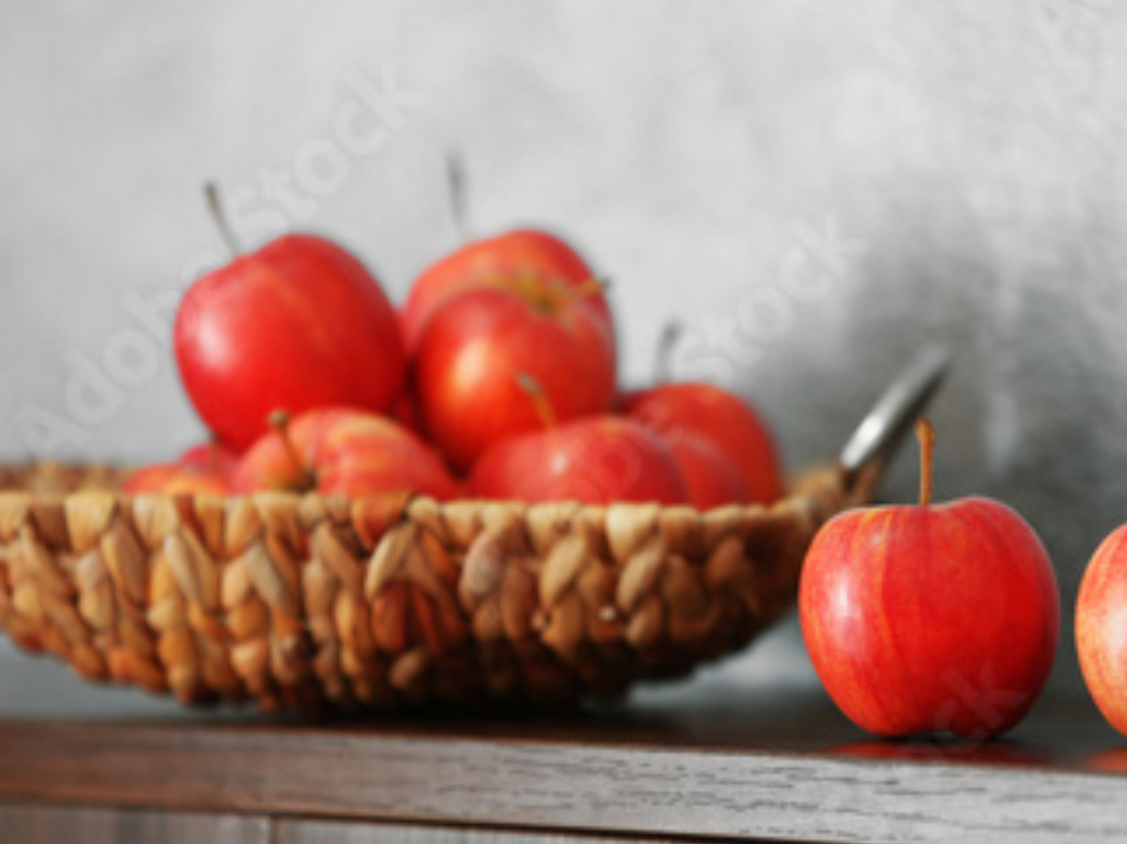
The picture puts the red apple located at (929, 614) at a depth of 0.766 m.
Along the camera's viewing axis, the wicker basket is 0.856 m out.
Weighing the surface at (400, 485) against the surface at (190, 148) for camera distance, the nearer is the surface at (400, 485).
The surface at (82, 411) lies at roughly 1.273 m from the camera.
